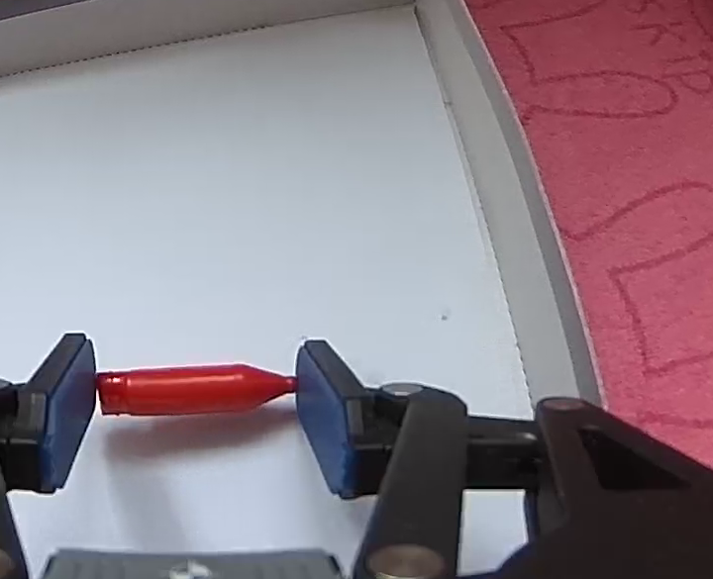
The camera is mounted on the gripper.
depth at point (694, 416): 7 inches
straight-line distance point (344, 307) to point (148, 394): 2 inches
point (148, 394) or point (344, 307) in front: point (148, 394)
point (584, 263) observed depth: 8 inches
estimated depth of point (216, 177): 8 inches
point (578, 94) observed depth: 9 inches
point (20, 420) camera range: 4 inches
